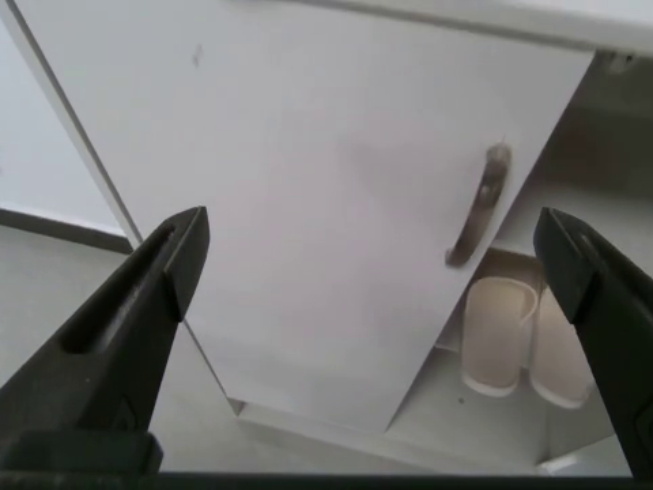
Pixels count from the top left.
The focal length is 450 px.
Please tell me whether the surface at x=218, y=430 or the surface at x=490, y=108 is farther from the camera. the surface at x=218, y=430
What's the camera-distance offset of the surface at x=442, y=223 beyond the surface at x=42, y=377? 23.2 centimeters
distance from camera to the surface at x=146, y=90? 27.6 centimeters
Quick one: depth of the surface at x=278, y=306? 47.4 centimeters
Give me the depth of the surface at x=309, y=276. 40.9 centimeters
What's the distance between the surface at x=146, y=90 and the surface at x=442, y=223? 21.0 centimeters
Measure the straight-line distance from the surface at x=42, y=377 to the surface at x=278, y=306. 40.0 centimeters
